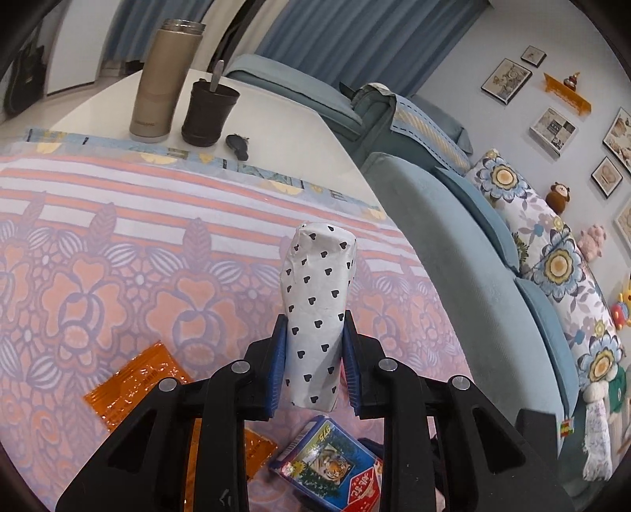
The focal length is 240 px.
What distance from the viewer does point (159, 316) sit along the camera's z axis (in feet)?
0.50

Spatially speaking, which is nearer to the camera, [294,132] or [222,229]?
[222,229]

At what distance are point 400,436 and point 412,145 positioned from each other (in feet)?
3.88

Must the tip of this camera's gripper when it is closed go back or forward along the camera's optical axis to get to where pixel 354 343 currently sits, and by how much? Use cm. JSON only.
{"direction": "back", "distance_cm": 3.4}

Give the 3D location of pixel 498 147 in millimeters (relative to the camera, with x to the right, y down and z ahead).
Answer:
(1310, -812, 1229)

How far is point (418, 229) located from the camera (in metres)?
0.78

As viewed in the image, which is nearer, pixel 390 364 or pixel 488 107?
pixel 390 364

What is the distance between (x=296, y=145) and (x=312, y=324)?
488mm

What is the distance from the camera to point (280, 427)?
5.83 inches

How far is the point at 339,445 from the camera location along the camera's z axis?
5.54 inches

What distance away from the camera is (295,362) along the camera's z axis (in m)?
0.11

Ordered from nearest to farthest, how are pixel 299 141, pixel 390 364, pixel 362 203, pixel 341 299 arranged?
1. pixel 390 364
2. pixel 341 299
3. pixel 362 203
4. pixel 299 141

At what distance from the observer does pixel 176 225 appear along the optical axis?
0.21 meters

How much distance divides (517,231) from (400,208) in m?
0.67

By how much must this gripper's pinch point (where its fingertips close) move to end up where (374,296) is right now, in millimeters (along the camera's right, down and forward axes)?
(74, 10, 167)

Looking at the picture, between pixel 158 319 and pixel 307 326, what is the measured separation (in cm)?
12.1

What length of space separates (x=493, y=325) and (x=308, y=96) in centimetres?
112.5

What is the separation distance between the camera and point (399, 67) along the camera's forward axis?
1650 mm

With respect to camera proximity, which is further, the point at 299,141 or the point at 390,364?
the point at 299,141

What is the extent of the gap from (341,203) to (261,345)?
1.138 ft

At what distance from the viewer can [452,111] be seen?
1548mm

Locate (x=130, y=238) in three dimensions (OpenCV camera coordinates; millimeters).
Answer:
(-167, -20, 172)

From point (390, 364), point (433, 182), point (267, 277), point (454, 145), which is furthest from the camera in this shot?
point (454, 145)

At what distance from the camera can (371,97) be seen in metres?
1.05

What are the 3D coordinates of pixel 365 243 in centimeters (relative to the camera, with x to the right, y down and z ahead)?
(7.4, -2.7, 35.8)

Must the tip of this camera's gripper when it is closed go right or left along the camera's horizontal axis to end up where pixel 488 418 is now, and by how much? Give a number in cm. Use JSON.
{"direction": "right", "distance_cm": 5.4}

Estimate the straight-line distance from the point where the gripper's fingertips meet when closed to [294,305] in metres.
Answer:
0.02
